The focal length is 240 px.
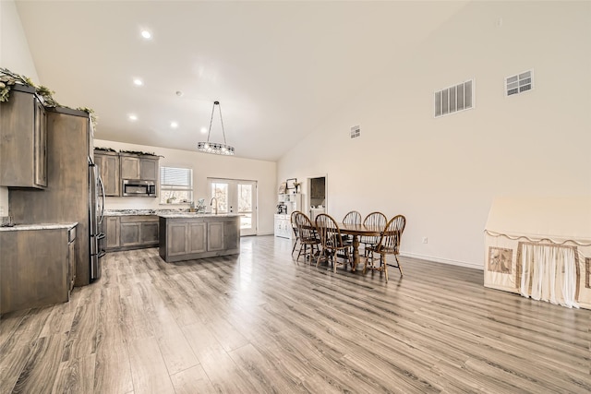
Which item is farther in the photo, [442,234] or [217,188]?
[217,188]

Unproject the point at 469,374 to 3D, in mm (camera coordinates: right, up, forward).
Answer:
(1218, -1240, 1704)

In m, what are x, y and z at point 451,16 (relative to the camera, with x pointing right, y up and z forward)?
(2.96, 3.45, 4.64)

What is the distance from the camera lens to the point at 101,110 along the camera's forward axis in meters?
5.41

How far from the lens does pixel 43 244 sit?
2.80 meters

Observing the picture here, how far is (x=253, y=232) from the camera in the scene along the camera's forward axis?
8977mm

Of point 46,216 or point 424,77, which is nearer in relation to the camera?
point 46,216

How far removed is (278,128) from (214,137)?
191 cm

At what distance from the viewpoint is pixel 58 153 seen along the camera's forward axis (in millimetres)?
3375

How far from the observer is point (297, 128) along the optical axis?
7512mm

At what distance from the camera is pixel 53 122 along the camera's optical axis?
131 inches

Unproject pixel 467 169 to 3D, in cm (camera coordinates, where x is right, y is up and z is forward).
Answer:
(321, 52, 455)

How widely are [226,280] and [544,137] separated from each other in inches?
212

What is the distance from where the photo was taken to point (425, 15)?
4457 millimetres

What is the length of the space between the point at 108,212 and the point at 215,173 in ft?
10.2

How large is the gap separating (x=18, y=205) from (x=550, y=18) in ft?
26.2

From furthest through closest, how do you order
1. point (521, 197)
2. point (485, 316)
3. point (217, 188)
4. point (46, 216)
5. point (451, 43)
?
1. point (217, 188)
2. point (451, 43)
3. point (521, 197)
4. point (46, 216)
5. point (485, 316)

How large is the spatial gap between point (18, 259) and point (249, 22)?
4396 mm

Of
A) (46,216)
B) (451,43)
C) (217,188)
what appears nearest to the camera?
(46,216)

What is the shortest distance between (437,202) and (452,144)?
3.83ft

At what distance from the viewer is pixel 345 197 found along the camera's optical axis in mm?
6703

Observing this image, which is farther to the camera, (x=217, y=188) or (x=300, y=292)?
(x=217, y=188)

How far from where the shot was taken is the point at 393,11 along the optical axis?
4199 mm
